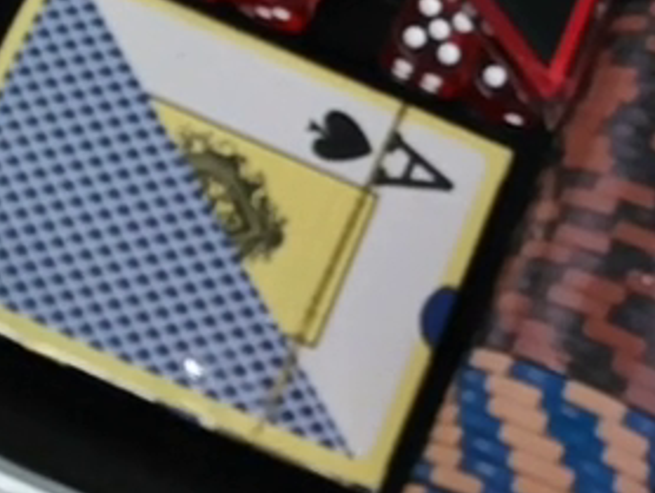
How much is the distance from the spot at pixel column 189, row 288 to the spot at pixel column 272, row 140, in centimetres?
2.9 cm

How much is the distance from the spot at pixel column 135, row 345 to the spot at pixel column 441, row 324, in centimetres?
5.2 cm

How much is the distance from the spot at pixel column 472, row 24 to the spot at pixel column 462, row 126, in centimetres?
1.9 cm

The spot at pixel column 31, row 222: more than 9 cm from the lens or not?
Yep

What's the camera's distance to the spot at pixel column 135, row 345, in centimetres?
20.1 cm

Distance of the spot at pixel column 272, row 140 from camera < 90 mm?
Nope

